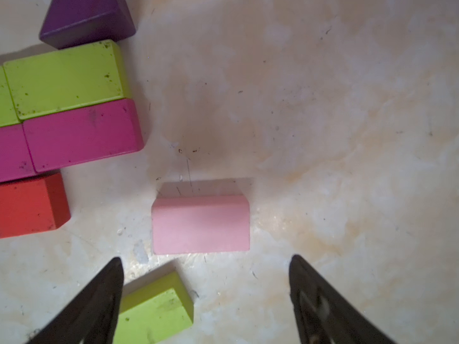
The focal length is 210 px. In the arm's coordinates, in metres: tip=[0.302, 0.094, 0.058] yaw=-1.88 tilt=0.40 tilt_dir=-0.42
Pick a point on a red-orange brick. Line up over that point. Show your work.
Red-orange brick: pixel (21, 207)
Where the gripper would land: (202, 234)
Error right in the picture ≈ -0.106 m
Error up in the picture ≈ 0.017 m
Picture right, in the arm's axes = (cos(yaw), sin(yaw)) = (cos(-1.88), sin(-1.88)) = (-0.304, -0.953)
Picture up, in the arm's axes = (-sin(yaw), cos(yaw)) = (0.953, -0.304)
Move = error right · picture right + error up · picture up = -0.106 · (-0.304, -0.953) + 0.017 · (0.953, -0.304) = (0.048, 0.096) m
New position = tip + move = (0.302, 0.094) + (0.048, 0.096) = (0.350, 0.190) m
Distance to move = √(0.048² + 0.096²) = 0.107 m
Lined up already (within 0.02 m)? 0.107 ≥ 0.02, so no
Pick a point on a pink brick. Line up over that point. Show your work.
Pink brick: pixel (205, 224)
Where the gripper would land: (202, 234)
Error right in the picture ≈ 0.002 m
Error up in the picture ≈ 0.006 m
Picture right, in the arm's axes = (cos(yaw), sin(yaw)) = (cos(-1.88), sin(-1.88)) = (-0.304, -0.953)
Picture up, in the arm's axes = (-sin(yaw), cos(yaw)) = (0.953, -0.304)
Move = error right · picture right + error up · picture up = 0.002 · (-0.304, -0.953) + 0.006 · (0.953, -0.304) = (0.005, -0.004) m
New position = tip + move = (0.302, 0.094) + (0.005, -0.004) = (0.307, 0.090) m
Distance to move = √(0.005² + (-0.004)²) = 0.006 m
Lined up already (within 0.02 m)? 0.006 < 0.02, so yes
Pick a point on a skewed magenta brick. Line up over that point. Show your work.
Skewed magenta brick: pixel (97, 132)
Where the gripper would land: (202, 234)
Error right in the picture ≈ -0.061 m
Error up in the picture ≈ 0.058 m
Picture right, in the arm's axes = (cos(yaw), sin(yaw)) = (cos(-1.88), sin(-1.88)) = (-0.304, -0.953)
Picture up, in the arm's axes = (-sin(yaw), cos(yaw)) = (0.953, -0.304)
Move = error right · picture right + error up · picture up = -0.061 · (-0.304, -0.953) + 0.058 · (0.953, -0.304) = (0.074, 0.041) m
New position = tip + move = (0.302, 0.094) + (0.074, 0.041) = (0.376, 0.135) m
Distance to move = √(0.074² + 0.041²) = 0.085 m
Lined up already (within 0.02 m)? 0.085 ≥ 0.02, so no
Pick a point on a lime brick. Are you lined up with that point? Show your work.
Lime brick: pixel (74, 77)
Where the gripper would land: (202, 234)
Error right in the picture ≈ -0.071 m
Error up in the picture ≈ 0.085 m
Picture right, in the arm's axes = (cos(yaw), sin(yaw)) = (cos(-1.88), sin(-1.88)) = (-0.304, -0.953)
Picture up, in the arm's axes = (-sin(yaw), cos(yaw)) = (0.953, -0.304)
Move = error right · picture right + error up · picture up = -0.071 · (-0.304, -0.953) + 0.085 · (0.953, -0.304) = (0.103, 0.042) m
New position = tip + move = (0.302, 0.094) + (0.103, 0.042) = (0.405, 0.136) m
Distance to move = √(0.103² + 0.042²) = 0.111 m
Lined up (within 0.02 m)? 0.111 ≥ 0.02, so no
